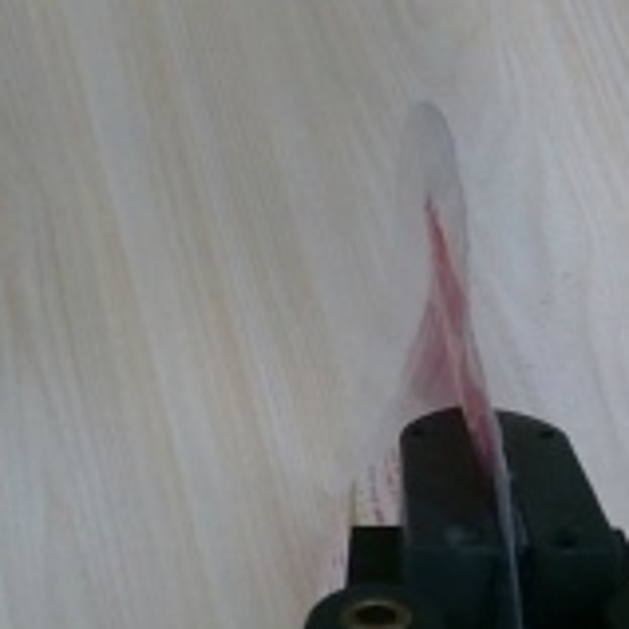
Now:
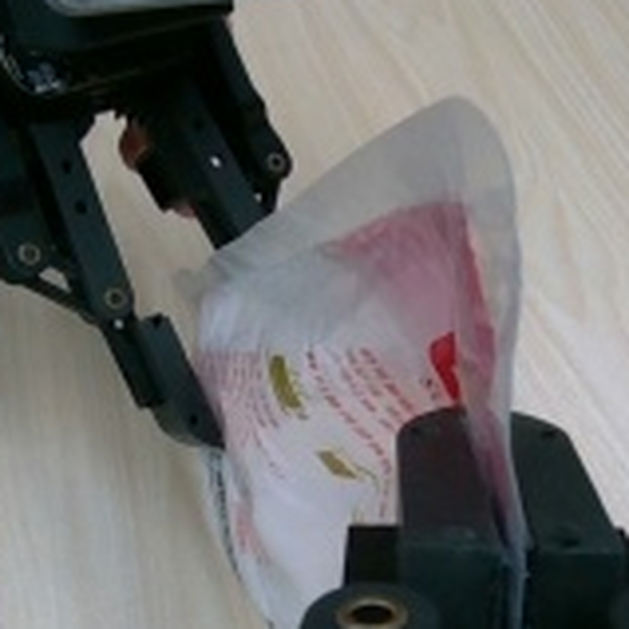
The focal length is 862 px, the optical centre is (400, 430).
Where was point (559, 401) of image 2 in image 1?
hidden
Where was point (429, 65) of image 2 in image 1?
out of view
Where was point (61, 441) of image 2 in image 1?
out of view
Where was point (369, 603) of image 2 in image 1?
on the gripper
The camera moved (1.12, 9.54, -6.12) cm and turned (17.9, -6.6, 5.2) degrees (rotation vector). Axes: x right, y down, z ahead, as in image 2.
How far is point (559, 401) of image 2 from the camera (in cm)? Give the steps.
Same point in image 1: hidden, so can't triangulate
Depth by eye ~ 32.9 cm
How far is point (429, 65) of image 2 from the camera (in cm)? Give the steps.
Same point in image 1: out of view, so can't triangulate
Depth by eye ~ 43.6 cm
